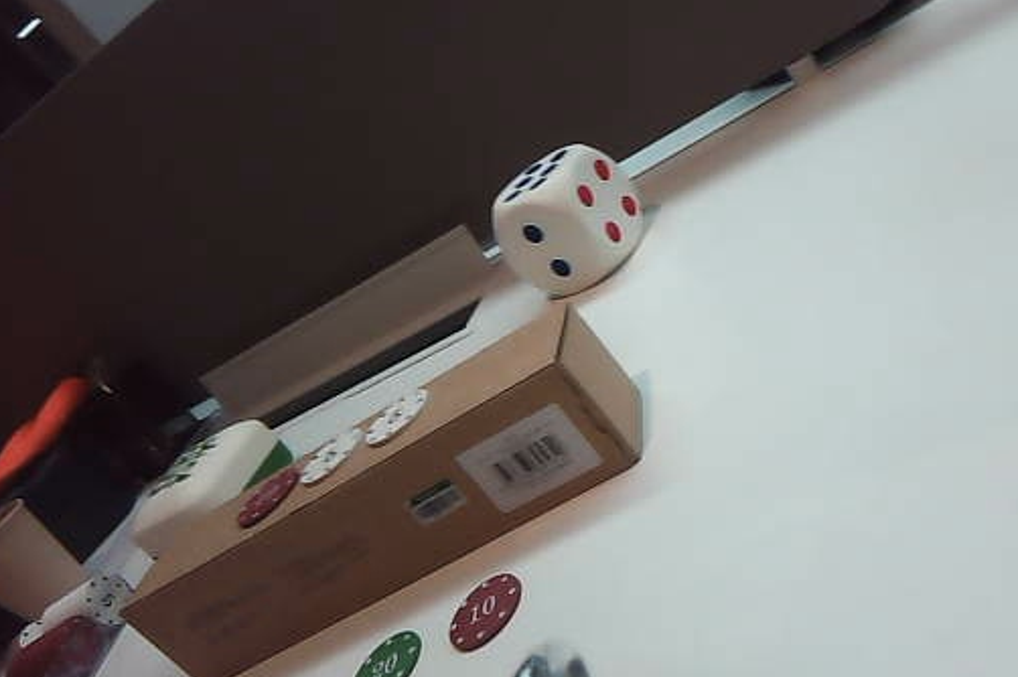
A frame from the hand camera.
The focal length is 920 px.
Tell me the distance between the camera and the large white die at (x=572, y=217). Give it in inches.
24.7 inches
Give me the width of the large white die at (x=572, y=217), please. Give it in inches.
4.2 inches
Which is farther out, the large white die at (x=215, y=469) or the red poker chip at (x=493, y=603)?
The large white die
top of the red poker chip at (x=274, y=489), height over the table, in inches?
2.7 inches
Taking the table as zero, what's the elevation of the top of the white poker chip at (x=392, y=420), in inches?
2.7 inches
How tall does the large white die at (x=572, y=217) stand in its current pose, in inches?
3.1 inches
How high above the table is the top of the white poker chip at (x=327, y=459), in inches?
2.7 inches
